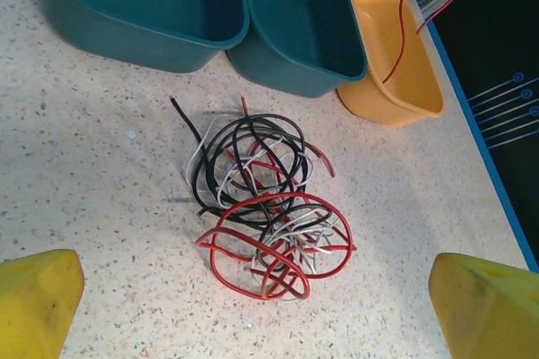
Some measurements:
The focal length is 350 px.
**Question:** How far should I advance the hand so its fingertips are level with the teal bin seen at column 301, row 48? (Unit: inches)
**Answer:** 15.3 in.

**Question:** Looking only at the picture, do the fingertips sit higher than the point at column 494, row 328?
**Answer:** Yes.

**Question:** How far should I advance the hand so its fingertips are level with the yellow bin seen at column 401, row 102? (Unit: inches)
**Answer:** 12.7 in.

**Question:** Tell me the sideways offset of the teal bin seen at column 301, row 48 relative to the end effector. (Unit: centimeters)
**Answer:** Right by 5.7 cm.

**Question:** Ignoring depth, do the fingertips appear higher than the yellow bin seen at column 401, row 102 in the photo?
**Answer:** No.

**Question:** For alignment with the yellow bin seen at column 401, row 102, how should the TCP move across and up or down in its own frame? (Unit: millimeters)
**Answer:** Right by 170 mm and down by 72 mm.

